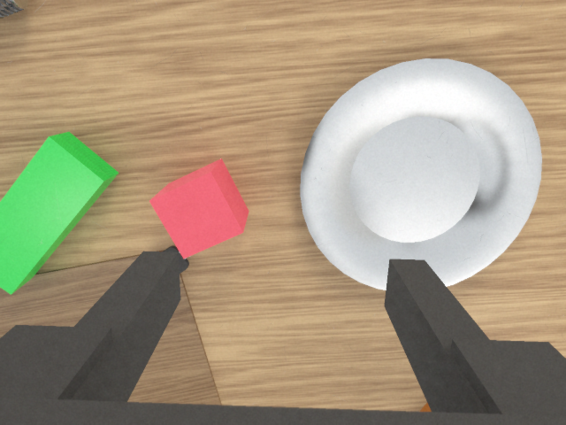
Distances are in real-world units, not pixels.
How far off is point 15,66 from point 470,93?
285 mm

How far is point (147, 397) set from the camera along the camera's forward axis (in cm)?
32.8

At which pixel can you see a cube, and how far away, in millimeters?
(202, 209), 235 millimeters

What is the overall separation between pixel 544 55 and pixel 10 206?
349 mm

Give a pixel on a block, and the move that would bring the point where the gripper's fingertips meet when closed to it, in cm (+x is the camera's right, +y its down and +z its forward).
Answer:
(47, 205), offset (-15.0, -3.0, 9.2)

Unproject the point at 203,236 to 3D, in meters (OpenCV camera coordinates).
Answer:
(-0.048, 0.015, 0.241)

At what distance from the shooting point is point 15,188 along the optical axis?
0.25m

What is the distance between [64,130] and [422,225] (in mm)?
252

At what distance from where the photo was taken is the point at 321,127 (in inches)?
9.67

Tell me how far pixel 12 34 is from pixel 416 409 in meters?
0.40

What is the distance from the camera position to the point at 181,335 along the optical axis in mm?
309

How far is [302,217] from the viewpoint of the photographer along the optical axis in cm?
28.0

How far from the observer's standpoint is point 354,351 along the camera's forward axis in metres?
0.32

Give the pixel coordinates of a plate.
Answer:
(421,172)

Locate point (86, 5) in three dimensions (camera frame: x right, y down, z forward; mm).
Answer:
(-119, -125, 238)

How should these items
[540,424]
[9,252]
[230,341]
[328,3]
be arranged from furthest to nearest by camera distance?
[230,341] → [9,252] → [328,3] → [540,424]

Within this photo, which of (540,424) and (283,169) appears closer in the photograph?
(540,424)

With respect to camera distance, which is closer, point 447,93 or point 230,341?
point 447,93

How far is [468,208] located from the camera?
273mm

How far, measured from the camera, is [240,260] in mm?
291
